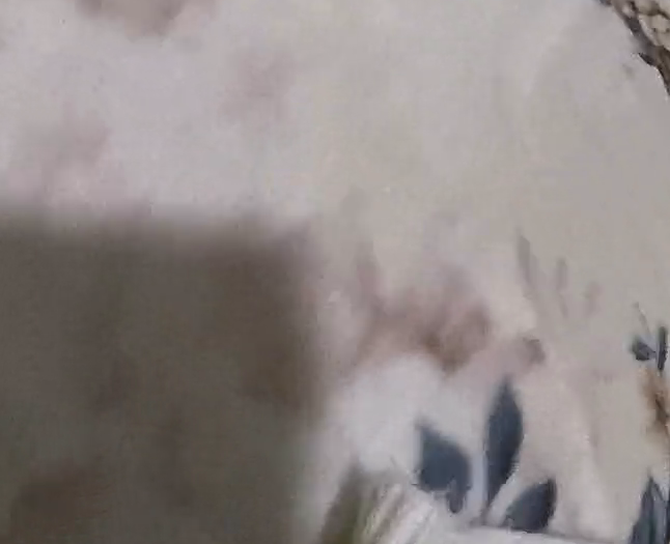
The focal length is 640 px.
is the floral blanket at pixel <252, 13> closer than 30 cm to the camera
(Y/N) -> Y
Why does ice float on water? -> Ice floats because water expands as it freezes, making ice less dense than liquid water.
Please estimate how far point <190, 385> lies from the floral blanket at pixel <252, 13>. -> 7.8 cm
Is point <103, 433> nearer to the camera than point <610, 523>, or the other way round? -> point <103, 433>
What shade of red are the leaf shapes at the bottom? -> Blue
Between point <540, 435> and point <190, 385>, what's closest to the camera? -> point <190, 385>
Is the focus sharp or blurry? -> Blurry
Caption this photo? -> A blurry close-up of a pale floral surface with a dark, brownish-grey block shape at the lower left.
